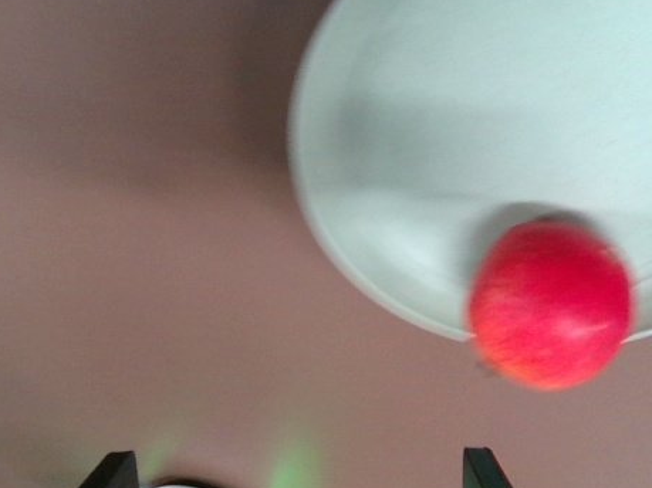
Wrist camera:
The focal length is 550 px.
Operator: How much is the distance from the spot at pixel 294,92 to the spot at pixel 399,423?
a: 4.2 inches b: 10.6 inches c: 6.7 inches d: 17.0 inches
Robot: b
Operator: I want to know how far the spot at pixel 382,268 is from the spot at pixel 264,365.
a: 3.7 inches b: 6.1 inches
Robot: b
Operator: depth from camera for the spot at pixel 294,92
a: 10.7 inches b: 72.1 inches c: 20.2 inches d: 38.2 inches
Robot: a
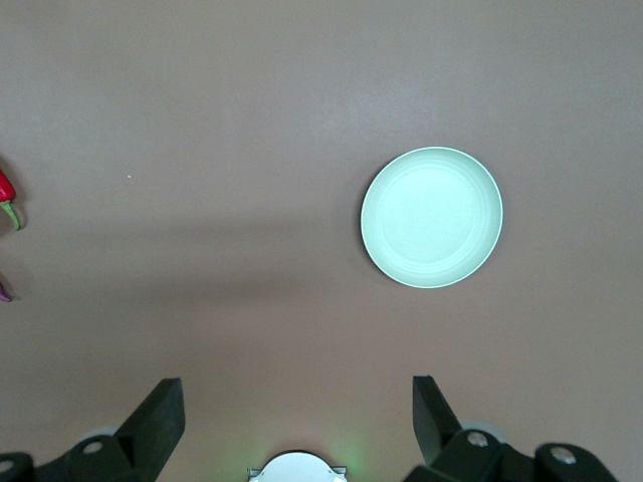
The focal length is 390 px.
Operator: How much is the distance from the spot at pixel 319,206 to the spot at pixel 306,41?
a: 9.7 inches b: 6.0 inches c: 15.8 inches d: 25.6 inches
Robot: a
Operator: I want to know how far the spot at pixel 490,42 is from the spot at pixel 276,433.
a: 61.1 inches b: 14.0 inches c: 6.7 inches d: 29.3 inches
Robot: d
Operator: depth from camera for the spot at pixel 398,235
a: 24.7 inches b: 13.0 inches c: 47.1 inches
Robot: a
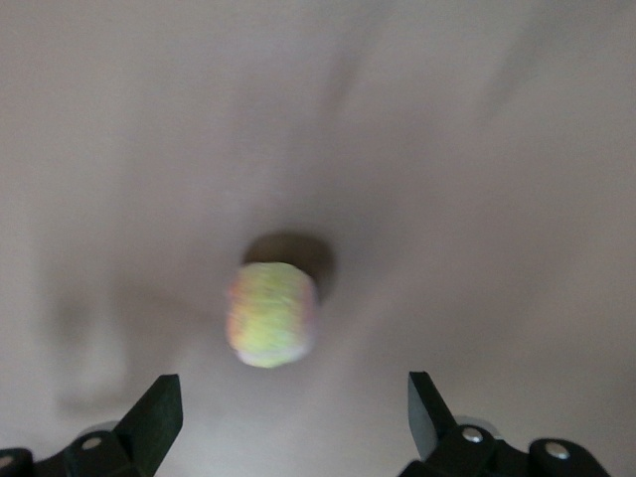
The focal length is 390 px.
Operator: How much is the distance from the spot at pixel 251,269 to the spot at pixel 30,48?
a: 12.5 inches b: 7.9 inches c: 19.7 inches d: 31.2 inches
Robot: b
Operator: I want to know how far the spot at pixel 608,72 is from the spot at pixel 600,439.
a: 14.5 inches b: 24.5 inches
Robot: a
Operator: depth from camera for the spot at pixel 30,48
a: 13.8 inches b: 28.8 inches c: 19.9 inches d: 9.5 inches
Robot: d
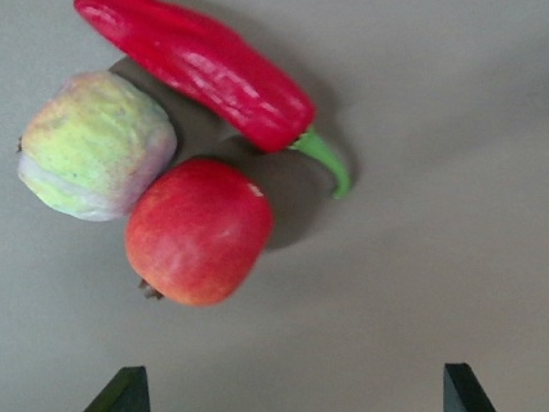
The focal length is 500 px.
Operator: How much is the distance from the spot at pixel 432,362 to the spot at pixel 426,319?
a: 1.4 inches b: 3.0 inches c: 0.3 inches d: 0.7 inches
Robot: a
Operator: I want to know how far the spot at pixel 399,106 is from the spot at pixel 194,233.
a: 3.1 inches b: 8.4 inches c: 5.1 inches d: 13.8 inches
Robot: c
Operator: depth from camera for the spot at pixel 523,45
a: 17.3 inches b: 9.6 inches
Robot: b
